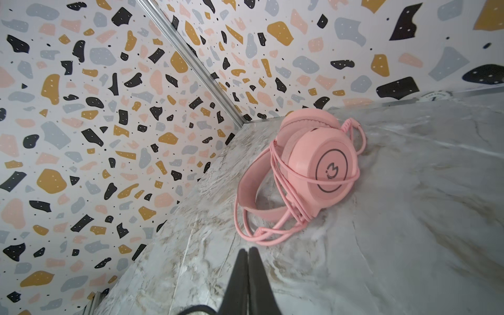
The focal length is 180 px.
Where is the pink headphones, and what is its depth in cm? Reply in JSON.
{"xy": [310, 155], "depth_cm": 20.4}
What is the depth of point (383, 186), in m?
0.222
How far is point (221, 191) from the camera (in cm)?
47.4
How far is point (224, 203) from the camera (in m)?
0.426
